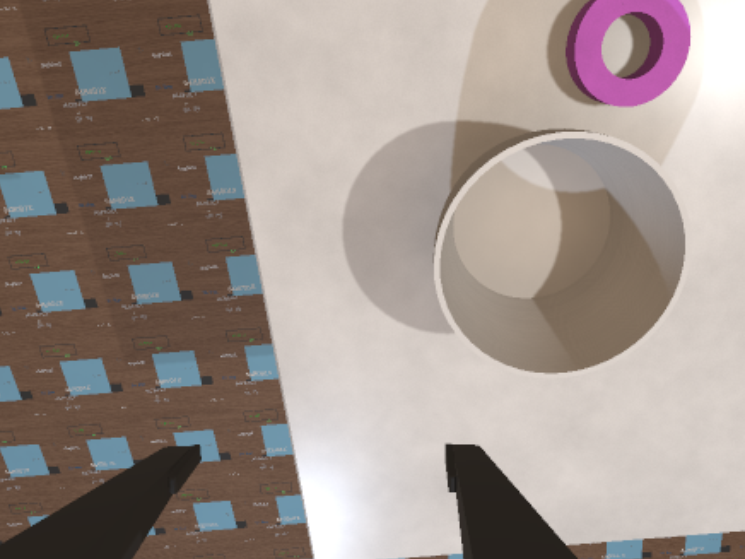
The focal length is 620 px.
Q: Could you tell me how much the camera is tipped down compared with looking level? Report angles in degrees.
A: ~70°
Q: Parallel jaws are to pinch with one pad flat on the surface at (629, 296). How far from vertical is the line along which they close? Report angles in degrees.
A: ~82°
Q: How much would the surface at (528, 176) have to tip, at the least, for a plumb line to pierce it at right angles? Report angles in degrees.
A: ~0°
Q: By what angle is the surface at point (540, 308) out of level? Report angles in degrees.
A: ~75°
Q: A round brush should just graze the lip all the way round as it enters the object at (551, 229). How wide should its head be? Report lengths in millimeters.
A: ~118 mm
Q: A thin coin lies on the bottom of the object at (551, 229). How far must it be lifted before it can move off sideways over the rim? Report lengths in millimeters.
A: ~77 mm
